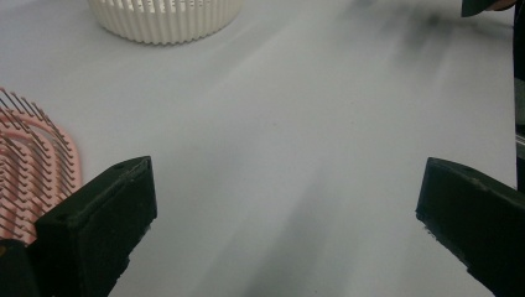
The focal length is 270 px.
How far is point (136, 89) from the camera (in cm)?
20.0
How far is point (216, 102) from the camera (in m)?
0.202
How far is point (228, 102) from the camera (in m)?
0.204
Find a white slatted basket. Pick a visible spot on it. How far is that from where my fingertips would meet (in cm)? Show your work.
Where the fingertips would meet: pixel (286, 164), depth ≈ 11.2 cm
White slatted basket: pixel (165, 21), depth ≈ 21.3 cm
Ahead = object depth - fingertip depth = 21.3 - 11.2 = 10.1 cm
Right of the fingertips ≈ -8.7 cm
Down from the fingertips ≈ -10.8 cm
Straight-line distance = sqrt(ahead^2 + right^2 + down^2) = sqrt(10.1^2 + (-8.7)^2 + (-10.8)^2) = 17.2 cm
